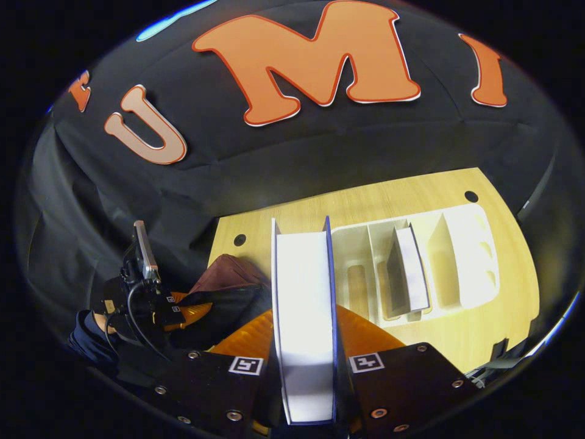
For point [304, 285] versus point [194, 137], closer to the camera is point [304, 285].
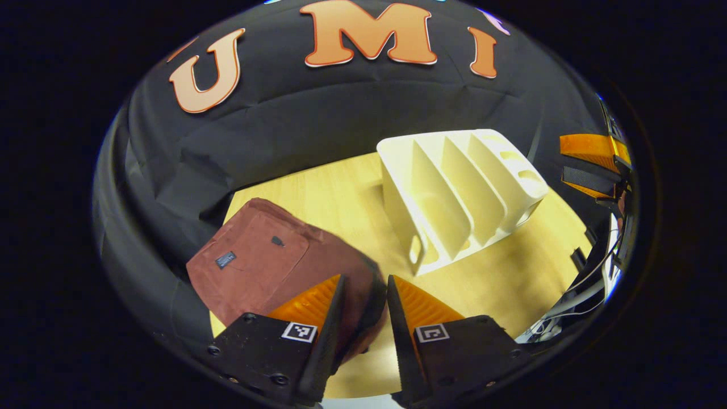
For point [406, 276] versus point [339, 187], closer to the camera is point [406, 276].
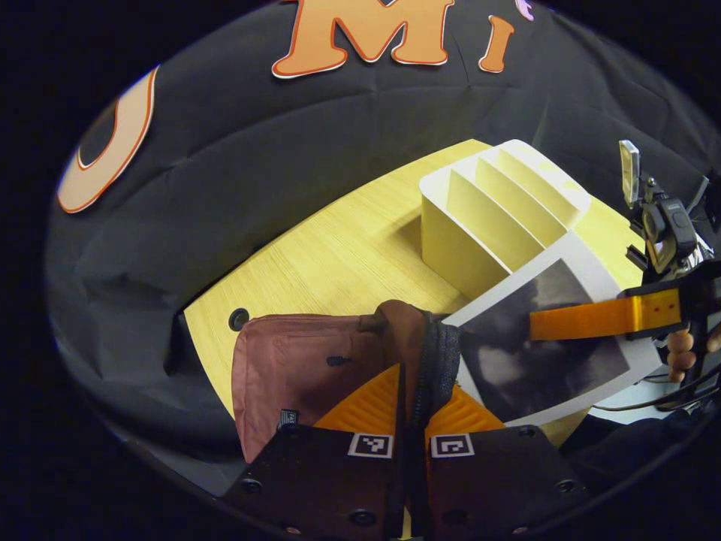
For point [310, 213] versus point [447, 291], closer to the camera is point [447, 291].
